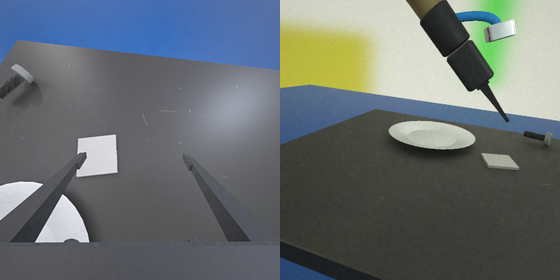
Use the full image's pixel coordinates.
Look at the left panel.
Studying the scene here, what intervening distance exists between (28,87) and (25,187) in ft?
0.708

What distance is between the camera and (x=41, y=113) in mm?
287

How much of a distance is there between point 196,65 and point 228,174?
23.4 cm

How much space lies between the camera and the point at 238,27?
56.76 inches

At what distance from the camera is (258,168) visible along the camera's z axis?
23.6cm

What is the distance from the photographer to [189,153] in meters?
0.249

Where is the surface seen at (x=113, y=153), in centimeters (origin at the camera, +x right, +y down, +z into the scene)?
(-4.5, 2.3, 24.8)

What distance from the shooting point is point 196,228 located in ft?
0.690

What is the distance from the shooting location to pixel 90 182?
9.38 inches

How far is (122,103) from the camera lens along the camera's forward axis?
0.947 ft

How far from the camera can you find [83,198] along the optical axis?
23.0 centimetres

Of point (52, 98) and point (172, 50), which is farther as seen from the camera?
point (172, 50)

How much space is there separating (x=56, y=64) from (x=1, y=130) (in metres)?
0.181

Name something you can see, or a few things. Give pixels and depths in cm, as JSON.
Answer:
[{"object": "bolt", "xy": [15, 80], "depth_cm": 28.9}, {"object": "tile", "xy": [98, 155], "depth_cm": 24.8}]

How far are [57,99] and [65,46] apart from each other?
152 millimetres

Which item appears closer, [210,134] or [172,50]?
[210,134]

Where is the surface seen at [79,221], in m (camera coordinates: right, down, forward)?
(-0.084, 0.114, 0.203)

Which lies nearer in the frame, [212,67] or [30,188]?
[30,188]
